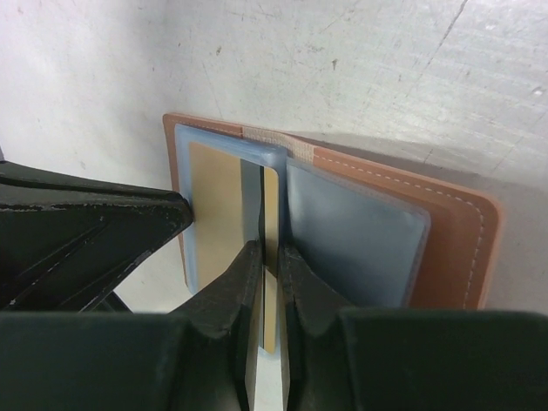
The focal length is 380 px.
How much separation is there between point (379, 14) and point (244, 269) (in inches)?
3.12

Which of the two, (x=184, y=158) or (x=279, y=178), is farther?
(x=184, y=158)

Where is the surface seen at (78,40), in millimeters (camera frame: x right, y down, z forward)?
(-119, -101, 229)

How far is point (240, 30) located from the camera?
136 mm

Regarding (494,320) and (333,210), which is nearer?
(494,320)

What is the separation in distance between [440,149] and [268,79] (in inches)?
2.55

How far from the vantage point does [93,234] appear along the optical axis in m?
0.15

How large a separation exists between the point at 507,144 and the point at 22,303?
0.560 ft

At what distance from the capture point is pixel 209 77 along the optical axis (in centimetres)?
15.7

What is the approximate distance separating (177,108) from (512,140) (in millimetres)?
142

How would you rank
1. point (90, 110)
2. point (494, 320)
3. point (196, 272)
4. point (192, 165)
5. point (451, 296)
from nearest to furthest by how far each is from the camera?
1. point (494, 320)
2. point (451, 296)
3. point (192, 165)
4. point (196, 272)
5. point (90, 110)

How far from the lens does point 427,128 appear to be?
0.10 meters

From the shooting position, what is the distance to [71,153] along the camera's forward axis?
316 mm

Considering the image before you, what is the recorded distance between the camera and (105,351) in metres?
0.03

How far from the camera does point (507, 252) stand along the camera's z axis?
0.323 ft

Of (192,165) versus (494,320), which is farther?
(192,165)

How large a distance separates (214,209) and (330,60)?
0.09m

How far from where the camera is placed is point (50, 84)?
290 millimetres

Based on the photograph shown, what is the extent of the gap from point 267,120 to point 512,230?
0.09 metres

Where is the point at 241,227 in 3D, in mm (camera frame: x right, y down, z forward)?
(-14, 9, 163)

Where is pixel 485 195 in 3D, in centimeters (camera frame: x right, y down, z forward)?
(5.4, -0.3, 9.5)

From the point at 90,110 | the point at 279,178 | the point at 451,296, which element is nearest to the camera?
the point at 451,296

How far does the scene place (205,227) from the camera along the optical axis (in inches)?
7.23
